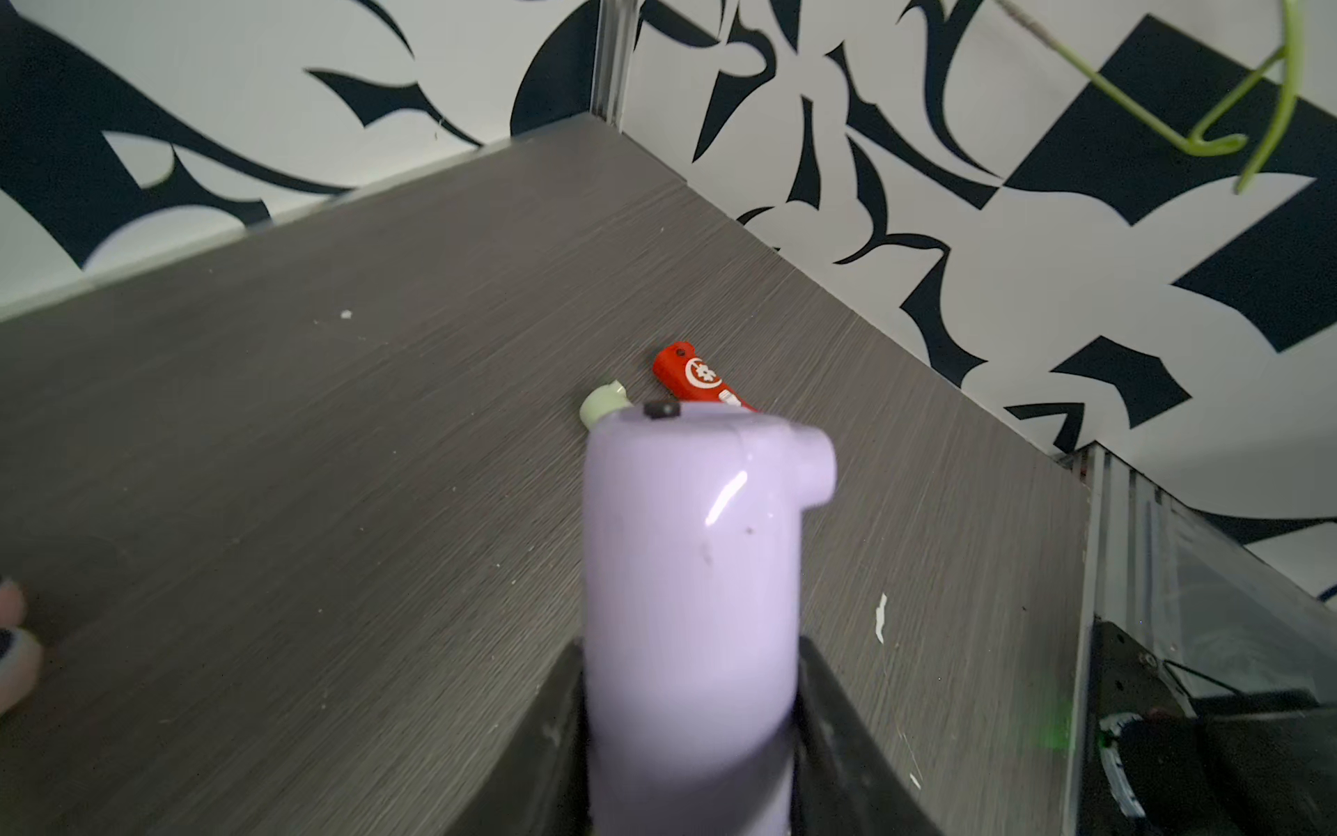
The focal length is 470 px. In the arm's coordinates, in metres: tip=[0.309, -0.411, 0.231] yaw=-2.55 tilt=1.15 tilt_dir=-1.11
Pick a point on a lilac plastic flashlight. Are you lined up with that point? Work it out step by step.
Lilac plastic flashlight: at (702, 480)
Spot straight below the gripper: (682, 665)
Gap right in the image ≈ -0.011 m (measured in the arm's xy plane; from this camera angle, the point appears right of the landing spot)
Gap up in the image ≈ 0.012 m
Image right, in the arm's axes = (cos(yaw), sin(yaw)) = (cos(-2.55), sin(-2.55)) = (-0.830, -0.558)
Image up, in the arm's axes = (-sin(yaw), cos(yaw)) = (0.558, -0.830)
Move = gap right · image right + gap up · image up = -0.011 · (-0.830, -0.558) + 0.012 · (0.558, -0.830) = (0.016, -0.004) m
Target = tip + move = (0.309, -0.411) + (0.016, -0.004) = (0.325, -0.415) m
Length of the move = √(0.016² + (-0.004)²) = 0.016 m
Lined up (within 0.02 m)? 0.016 < 0.02, so yes
